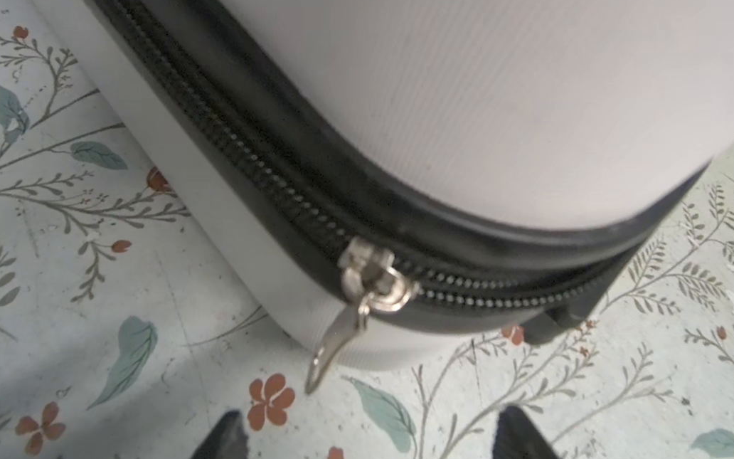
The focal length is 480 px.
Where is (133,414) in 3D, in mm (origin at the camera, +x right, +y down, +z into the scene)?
(-75, 54, 163)

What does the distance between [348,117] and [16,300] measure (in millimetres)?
155

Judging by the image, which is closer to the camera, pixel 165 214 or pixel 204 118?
pixel 204 118

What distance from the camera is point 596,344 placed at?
8.59 inches

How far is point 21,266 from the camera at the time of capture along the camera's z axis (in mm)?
172

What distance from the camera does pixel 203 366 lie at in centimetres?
17.4

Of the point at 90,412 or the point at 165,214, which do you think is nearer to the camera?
the point at 90,412

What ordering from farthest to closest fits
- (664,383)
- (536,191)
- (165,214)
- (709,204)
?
(709,204)
(664,383)
(165,214)
(536,191)

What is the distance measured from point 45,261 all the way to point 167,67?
11.6 cm

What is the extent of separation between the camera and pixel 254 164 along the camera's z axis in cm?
8.9

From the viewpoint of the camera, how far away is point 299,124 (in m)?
0.08

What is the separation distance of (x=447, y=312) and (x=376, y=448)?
0.339 feet

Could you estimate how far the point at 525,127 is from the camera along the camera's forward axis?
58 millimetres

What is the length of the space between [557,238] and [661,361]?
0.614 feet

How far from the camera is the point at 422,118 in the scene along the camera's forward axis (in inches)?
2.47

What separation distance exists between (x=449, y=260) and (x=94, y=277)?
0.483 ft

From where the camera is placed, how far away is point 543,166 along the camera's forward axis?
63 millimetres

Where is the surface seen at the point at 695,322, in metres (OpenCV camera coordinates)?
(0.159, 0.040, 0.237)

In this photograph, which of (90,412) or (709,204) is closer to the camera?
(90,412)

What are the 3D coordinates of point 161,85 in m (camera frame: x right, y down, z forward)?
(-0.045, -0.030, 0.104)

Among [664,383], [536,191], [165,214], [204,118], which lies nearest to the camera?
[536,191]

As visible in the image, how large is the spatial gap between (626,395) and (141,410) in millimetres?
188

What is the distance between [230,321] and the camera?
0.18 m
